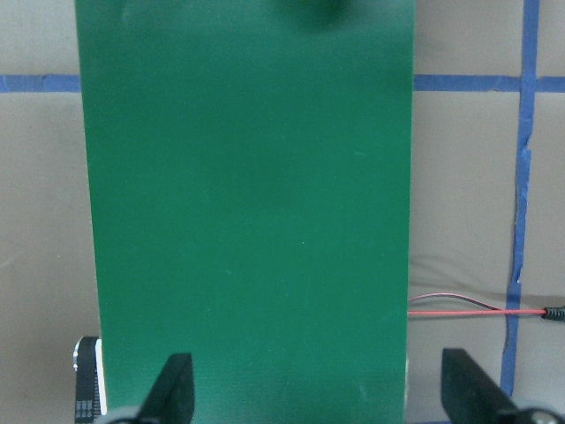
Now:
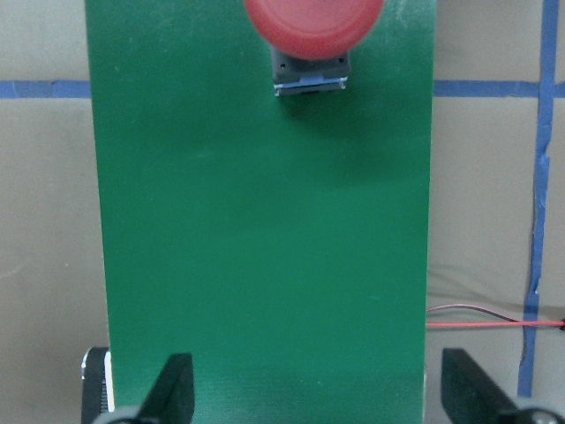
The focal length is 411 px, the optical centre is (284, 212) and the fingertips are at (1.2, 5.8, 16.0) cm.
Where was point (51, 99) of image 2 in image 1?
[42, 93]
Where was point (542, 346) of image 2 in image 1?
[524, 335]
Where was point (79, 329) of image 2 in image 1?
[71, 318]
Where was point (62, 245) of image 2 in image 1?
[54, 236]
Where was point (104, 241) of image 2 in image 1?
[95, 232]
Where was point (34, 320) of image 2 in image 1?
[27, 310]
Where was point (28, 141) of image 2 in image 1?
[20, 135]
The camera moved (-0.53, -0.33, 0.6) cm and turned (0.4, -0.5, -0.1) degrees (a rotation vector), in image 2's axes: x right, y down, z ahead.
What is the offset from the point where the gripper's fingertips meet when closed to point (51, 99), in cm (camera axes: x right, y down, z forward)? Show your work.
Same point in image 1: (42, 93)
Lens distortion: small
Corrected for the turn = (42, 93) rotated by (-0.4, 0.5, 0.1) degrees = (47, 96)
Disparity in x = 47 - 51 = -4 px, too small to triangulate
Depth ≈ 24.5 cm
Right of the camera = (x - centre x) * depth / focal length = (51 - 284) * 24.5 / 411 = -13.9 cm
Down from the camera = (y - centre y) * depth / focal length = (99 - 212) * 24.5 / 411 = -6.7 cm
Offset = (right, down, depth) - fingertips = (-13.9, -6.7, 24.5) - (1.2, 5.8, 16.0) = (-15.1, -12.5, 8.5) cm
Between the fingers? no
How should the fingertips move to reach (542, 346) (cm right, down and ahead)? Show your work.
Same point in image 1: (524, 335)
Lens distortion: small
Corrected for the turn = (524, 335) rotated by (-0.4, 0.5, 0.1) degrees = (529, 339)
Disparity in x = 529 - 542 = -13 px
Pixels from centre = 529 - 284 = 245 px
Depth = (focal length * move right - pixels from centre * move ahead) / disparity = (411 * (-0.53) - 245 * 0.6) / (-13) = (-217.83 - 147) / (-13) = -364.83 / (-13) = 28.1 cm
Right of the camera ≈ 17.8 cm
Down from the camera ≈ 9.3 cm
Offset = (right, down, depth) - fingertips = (17.8, 9.3, 28.1) - (1.2, 5.8, 16.0) = (16.6, 3.5, 12.1) cm
Between the fingers? no
